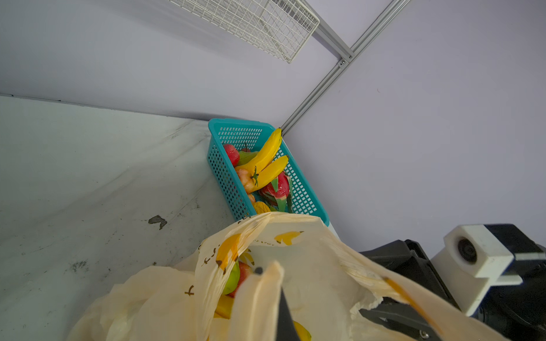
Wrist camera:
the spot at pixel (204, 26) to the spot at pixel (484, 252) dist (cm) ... 54
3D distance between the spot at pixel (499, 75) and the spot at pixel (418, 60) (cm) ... 19
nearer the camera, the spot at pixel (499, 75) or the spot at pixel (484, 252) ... spot at pixel (484, 252)
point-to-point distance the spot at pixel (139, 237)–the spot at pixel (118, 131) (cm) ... 23
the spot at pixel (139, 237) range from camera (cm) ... 35
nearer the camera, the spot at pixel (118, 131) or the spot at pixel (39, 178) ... spot at pixel (39, 178)
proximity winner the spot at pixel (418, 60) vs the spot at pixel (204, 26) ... spot at pixel (204, 26)
